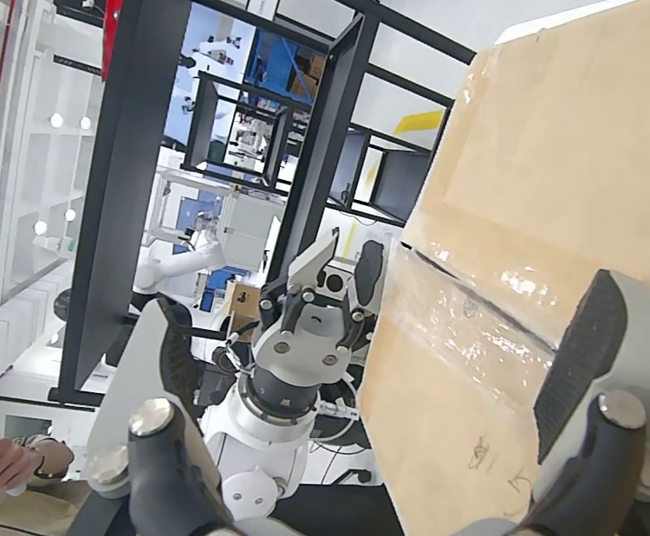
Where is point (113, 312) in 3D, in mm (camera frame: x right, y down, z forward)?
(-432, 99, 938)

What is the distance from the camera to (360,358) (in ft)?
1.050

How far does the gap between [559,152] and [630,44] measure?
4.1cm

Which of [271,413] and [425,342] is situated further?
[271,413]

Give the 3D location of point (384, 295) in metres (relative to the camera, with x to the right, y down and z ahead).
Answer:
(0.038, 0.023, 0.284)

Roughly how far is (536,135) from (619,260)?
0.066 meters

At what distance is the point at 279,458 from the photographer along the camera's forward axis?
0.351m

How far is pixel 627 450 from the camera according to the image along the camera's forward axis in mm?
62

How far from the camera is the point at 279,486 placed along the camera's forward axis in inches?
14.26

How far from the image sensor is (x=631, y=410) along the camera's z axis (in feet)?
0.214

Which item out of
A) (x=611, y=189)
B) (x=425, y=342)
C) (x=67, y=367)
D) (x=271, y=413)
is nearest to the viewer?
(x=611, y=189)

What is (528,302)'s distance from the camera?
14.3 cm

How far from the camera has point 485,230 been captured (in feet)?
0.565

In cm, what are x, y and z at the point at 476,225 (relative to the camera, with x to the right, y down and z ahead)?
(6.5, -1.6, 17.8)

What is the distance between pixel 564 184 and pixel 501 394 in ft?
0.264

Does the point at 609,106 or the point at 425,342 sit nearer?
the point at 609,106

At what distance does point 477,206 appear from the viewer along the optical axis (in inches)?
7.06

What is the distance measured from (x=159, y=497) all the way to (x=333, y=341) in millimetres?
236

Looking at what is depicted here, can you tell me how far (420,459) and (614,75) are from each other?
18.7 cm

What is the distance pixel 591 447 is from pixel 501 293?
9.9cm

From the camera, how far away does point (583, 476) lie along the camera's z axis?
6.2 cm

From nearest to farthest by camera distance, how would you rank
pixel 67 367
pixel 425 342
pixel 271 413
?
1. pixel 425 342
2. pixel 271 413
3. pixel 67 367
